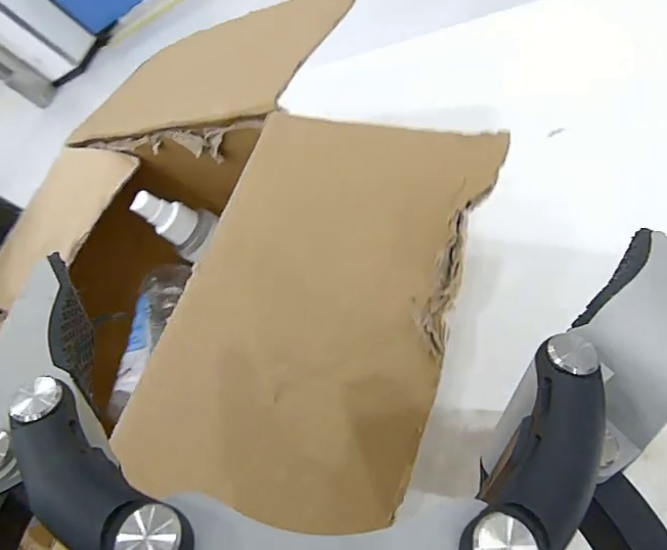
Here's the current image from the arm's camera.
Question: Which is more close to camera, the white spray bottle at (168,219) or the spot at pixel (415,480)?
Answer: The spot at pixel (415,480)

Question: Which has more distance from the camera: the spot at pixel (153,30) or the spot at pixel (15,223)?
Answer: The spot at pixel (153,30)

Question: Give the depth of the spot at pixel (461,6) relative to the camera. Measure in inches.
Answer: Around 59.0 inches

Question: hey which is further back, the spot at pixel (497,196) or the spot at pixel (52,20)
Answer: The spot at pixel (52,20)

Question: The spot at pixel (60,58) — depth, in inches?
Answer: Around 154.5 inches

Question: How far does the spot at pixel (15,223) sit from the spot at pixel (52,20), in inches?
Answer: Around 176.1 inches

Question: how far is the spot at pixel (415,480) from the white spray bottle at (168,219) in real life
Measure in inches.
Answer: Around 9.3 inches

